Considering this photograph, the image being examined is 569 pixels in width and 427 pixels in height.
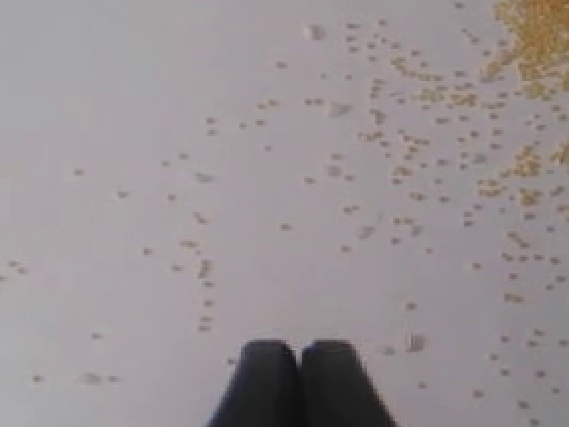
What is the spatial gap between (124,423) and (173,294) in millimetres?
34

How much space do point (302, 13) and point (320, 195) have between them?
0.049m

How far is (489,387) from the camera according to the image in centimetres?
24.9

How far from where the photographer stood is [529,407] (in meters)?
0.249

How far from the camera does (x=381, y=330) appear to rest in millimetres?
252

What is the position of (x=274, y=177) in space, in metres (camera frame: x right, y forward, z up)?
(-0.003, 0.256, 0.009)

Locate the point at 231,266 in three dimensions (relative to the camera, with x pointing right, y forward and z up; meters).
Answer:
(-0.013, 0.255, -0.013)

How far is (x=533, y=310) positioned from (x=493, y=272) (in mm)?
13

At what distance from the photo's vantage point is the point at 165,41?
261mm

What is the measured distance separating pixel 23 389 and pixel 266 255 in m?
0.069

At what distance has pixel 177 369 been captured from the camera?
25.3cm

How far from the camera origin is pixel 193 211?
25.6 cm

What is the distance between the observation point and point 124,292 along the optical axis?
0.836ft

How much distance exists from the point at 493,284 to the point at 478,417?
0.033 m

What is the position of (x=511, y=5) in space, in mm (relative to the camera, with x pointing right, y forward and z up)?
(59, 258, 55)

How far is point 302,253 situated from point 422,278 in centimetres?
3.1

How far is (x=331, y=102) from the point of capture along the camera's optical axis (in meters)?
0.258

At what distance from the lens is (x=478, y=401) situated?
24.9 cm
